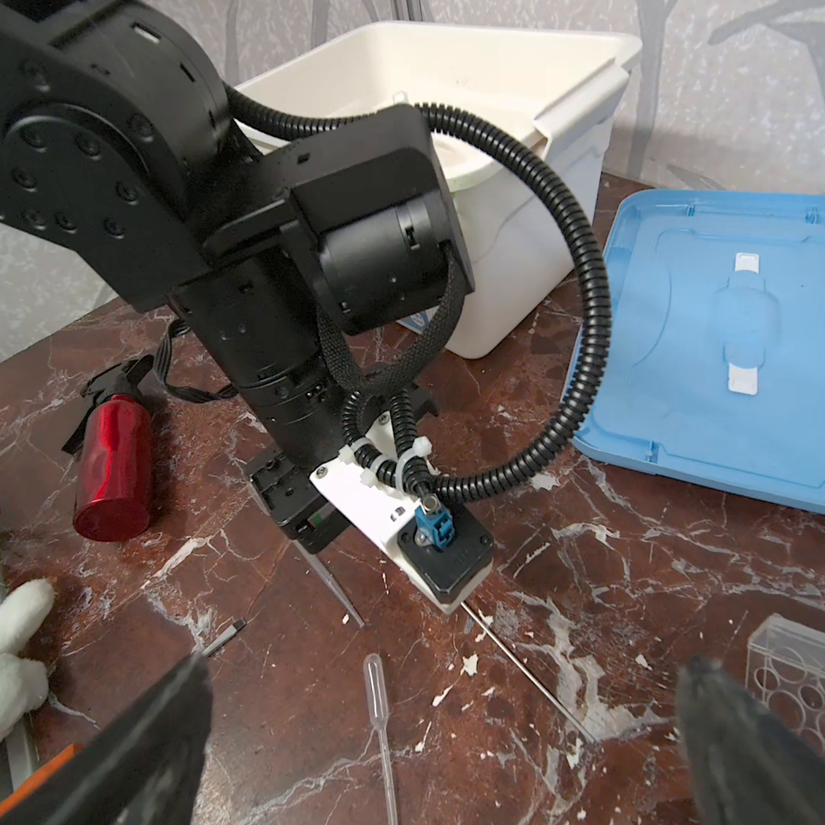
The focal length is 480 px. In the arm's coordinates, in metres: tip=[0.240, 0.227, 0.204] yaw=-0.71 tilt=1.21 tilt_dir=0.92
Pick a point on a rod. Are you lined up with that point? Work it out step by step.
Rod: at (526, 671)
Where the gripper would land if lowered vertically: (498, 793)
Error right in the image ~ 0.021 m
Error up in the image ~ 0.051 m
Image right, in the arm's axes = (cos(yaw), sin(yaw)) = (cos(-0.71), sin(-0.71)) = (0.758, -0.652)
Image up, in the arm's axes = (-sin(yaw), cos(yaw)) = (0.652, 0.758)
Move = error right * image right + error up * image up = 0.021 * (0.758, -0.652) + 0.051 * (0.652, 0.758) = (0.049, 0.025) m
Target = tip + move = (0.240, 0.227) + (0.049, 0.025) = (0.289, 0.252) m
Distance to move = sqrt(0.049**2 + 0.025**2) = 0.055 m
Lined up (within 0.02 m)? 0.055 >= 0.02, so no
